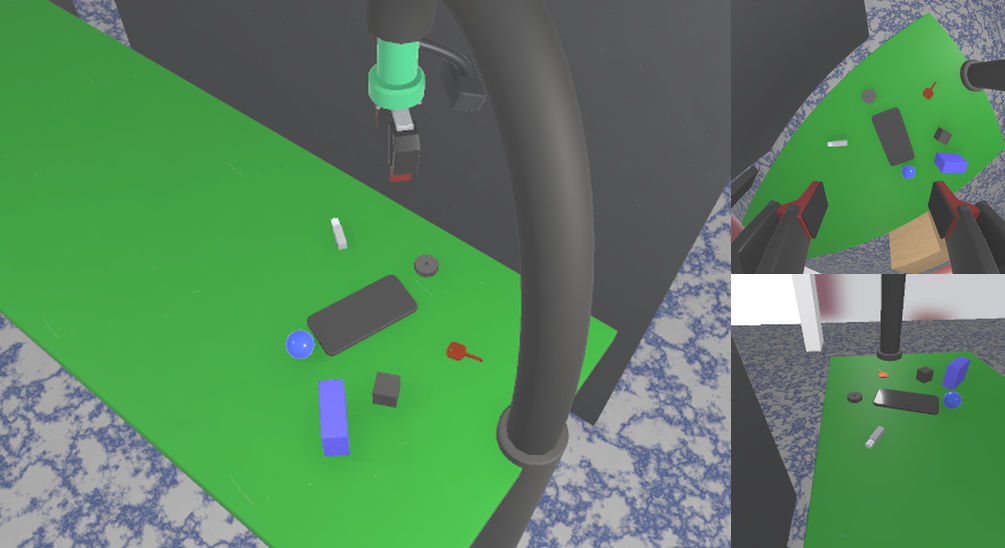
How far does the cube near (942, 136) lie from the point of view of this shot (meters)? 0.332
For this image, determine the depth of the plug near (838, 143). Report lengths in meters. 0.373
Determine the distance from the key near (928, 92) to the ball near (908, 172). Report lengths in meters. 0.214
What's the distance from my viewpoint to the gear near (868, 98) (meters)? 0.334
Say how much deeper the surface at (822, 22) sits than the surface at (996, 146). Report lengths in meters. 0.097
So how far is the box near (950, 163) from the phone near (893, 136) (meters)? 0.166
What distance separates the key near (928, 92) from the camera (meters)? 0.326
Distance of the surface at (861, 94) relative to the gear near (868, 98) (meters)? 0.024
